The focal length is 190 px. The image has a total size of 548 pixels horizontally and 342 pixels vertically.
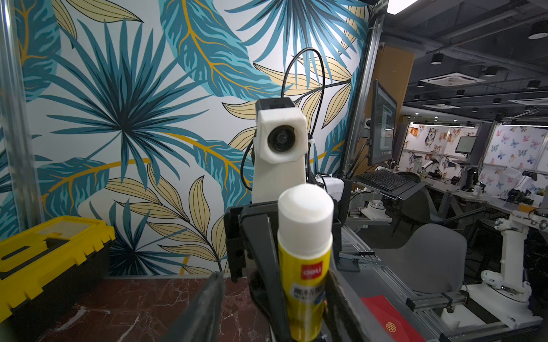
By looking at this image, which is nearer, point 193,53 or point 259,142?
point 259,142

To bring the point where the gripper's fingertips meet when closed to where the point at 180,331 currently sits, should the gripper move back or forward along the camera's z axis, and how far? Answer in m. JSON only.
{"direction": "back", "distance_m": 0.035}

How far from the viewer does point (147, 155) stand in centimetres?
61.7

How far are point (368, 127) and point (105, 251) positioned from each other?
960mm

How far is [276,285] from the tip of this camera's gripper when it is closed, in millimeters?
14

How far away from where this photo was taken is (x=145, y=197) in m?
0.647

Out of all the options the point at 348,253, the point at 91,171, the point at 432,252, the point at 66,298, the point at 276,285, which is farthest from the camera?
the point at 432,252

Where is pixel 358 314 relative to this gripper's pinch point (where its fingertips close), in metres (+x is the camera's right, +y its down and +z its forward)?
(0.029, -0.004, -0.030)

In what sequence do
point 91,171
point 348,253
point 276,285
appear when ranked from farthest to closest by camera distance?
point 348,253
point 91,171
point 276,285

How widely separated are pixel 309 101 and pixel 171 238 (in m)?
0.681

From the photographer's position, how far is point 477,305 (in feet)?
2.301

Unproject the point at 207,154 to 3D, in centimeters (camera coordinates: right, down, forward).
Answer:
(-22.1, -5.1, 64.9)

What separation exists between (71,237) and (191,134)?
405 millimetres

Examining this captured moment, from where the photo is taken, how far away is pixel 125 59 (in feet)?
1.794

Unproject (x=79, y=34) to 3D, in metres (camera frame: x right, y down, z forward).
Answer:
(-0.523, -0.345, 0.517)

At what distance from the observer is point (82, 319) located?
0.499 meters

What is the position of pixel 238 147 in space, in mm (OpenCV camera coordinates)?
(-121, -74, 663)

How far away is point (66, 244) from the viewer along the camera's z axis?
1.593 feet

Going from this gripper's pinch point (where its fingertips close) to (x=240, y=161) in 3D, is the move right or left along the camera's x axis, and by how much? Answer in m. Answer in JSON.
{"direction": "left", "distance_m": 0.116}

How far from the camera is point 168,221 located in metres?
0.682

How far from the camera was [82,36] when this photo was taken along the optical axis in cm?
51.9

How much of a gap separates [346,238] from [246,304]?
653mm

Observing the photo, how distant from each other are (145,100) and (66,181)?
0.345 metres

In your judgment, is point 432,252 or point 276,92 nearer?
point 276,92

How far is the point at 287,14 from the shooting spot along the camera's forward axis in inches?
23.35

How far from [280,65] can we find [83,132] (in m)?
0.632

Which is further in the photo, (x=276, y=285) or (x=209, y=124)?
(x=209, y=124)
